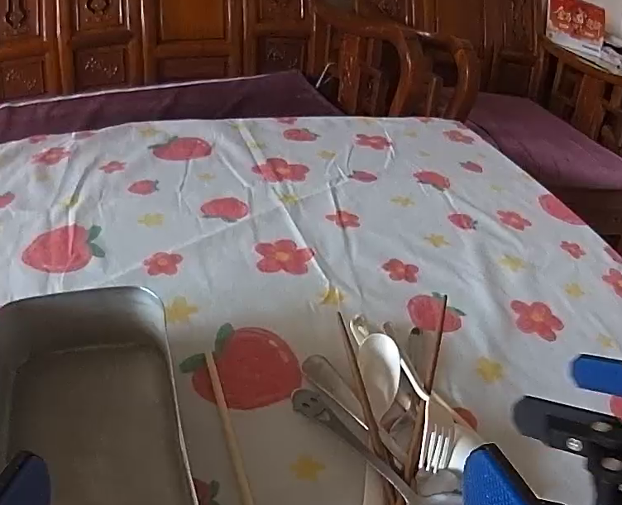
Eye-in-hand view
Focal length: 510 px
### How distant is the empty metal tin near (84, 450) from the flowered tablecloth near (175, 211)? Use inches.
11.5

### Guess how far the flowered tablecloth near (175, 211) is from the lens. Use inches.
20.2

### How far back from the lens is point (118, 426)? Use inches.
11.6

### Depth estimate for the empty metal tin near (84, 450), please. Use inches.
10.8

